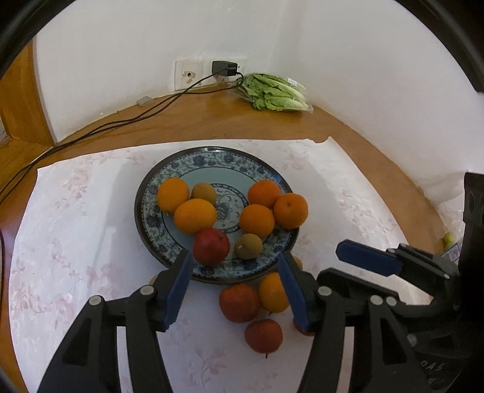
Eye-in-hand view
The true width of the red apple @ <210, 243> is 2.9 cm.
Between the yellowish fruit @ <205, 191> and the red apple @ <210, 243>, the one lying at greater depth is the yellowish fruit.
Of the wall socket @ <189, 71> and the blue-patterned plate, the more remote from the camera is the wall socket.
